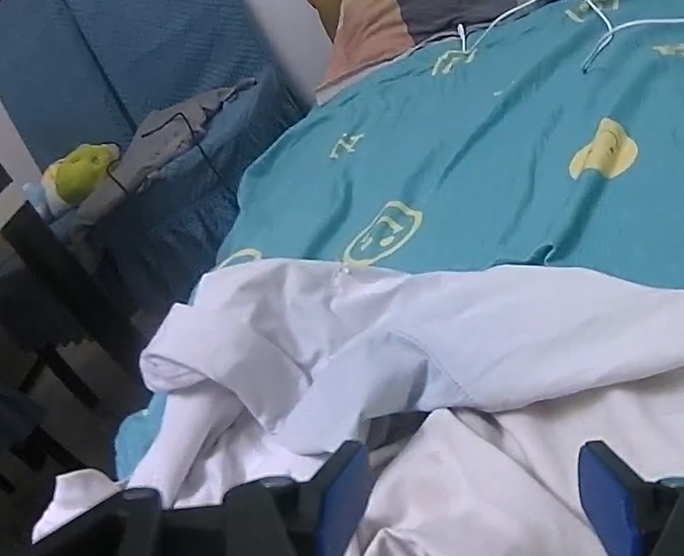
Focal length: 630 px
Input: Is the point at (32, 266) at less than 43 cm from the camera?
Output: no
Input: From the camera, how far is the crumpled white shirt seen at (547, 357)?
Output: 28.4 cm
Input: Could you estimate how far the teal bed seen at (632, 179) is from the camera?
Output: 41.0 cm
Input: Figure out whether the point at (497, 306) or the point at (135, 36) is nearer the camera.
Output: the point at (497, 306)
Input: The point at (159, 84): how much farther than the point at (450, 26)?
Output: 49.7 cm
Input: how far away is the point at (84, 75) from the camera in this shot
Output: 133.2 cm
